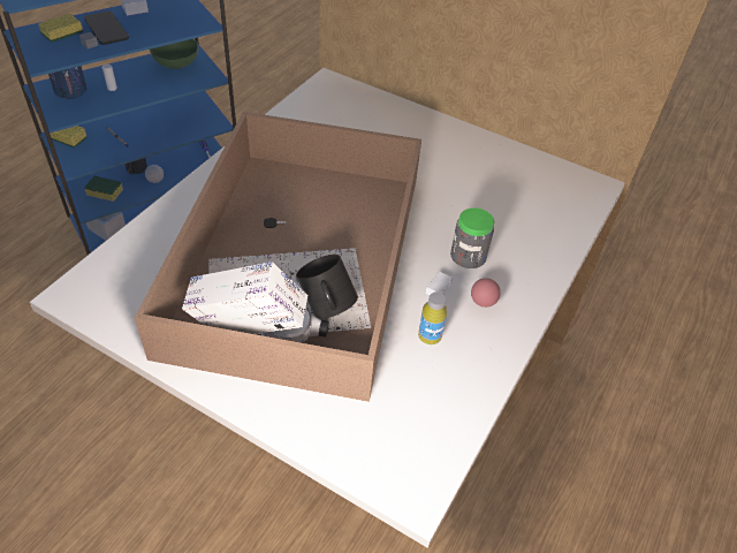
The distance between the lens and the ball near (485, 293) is 1.33m.
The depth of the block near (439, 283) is 1.38m.
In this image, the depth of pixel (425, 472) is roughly 1.13m.
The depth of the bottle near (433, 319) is 1.25m.
